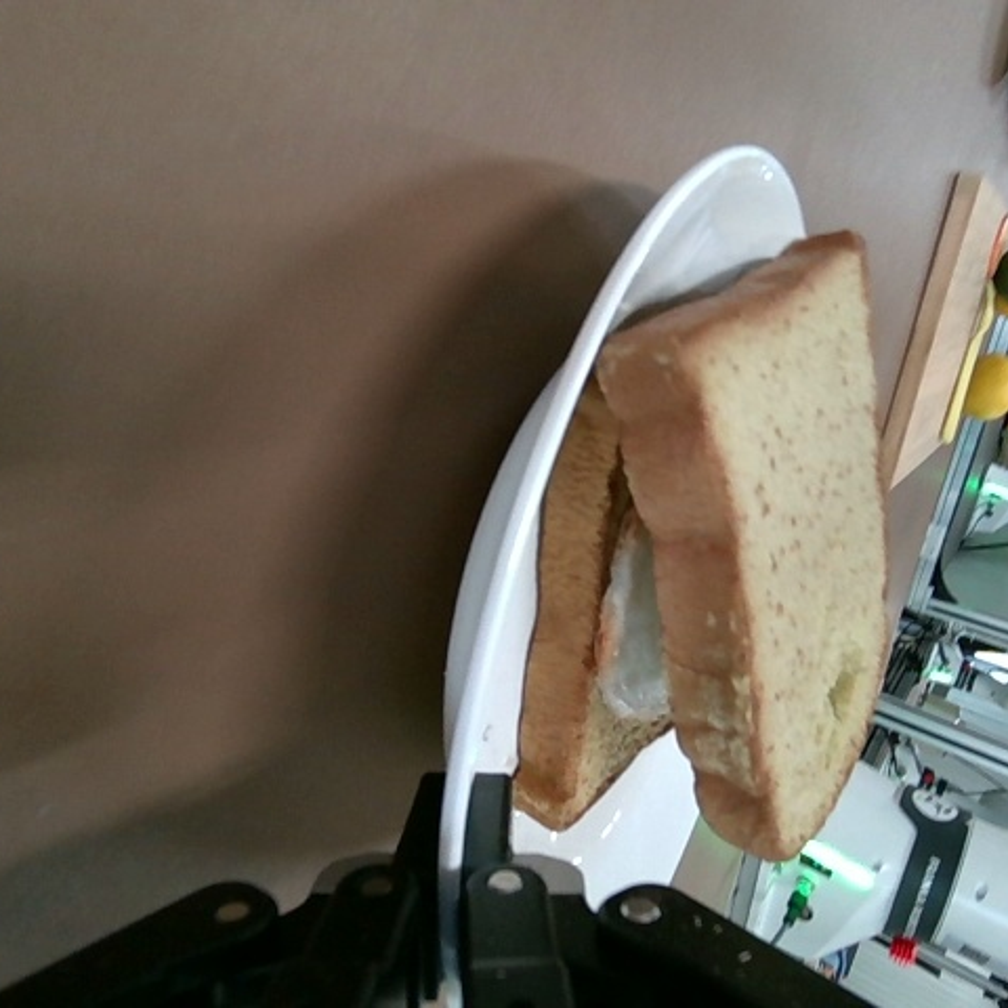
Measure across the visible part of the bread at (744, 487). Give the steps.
True size ~ 12.0 cm
Opposite edges: (729, 288), (773, 858)
Size in pixels = sqrt((773 - 729)**2 + (858 - 288)**2) = 572 px
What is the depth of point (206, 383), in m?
0.116
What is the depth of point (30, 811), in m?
0.111
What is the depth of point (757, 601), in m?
0.156
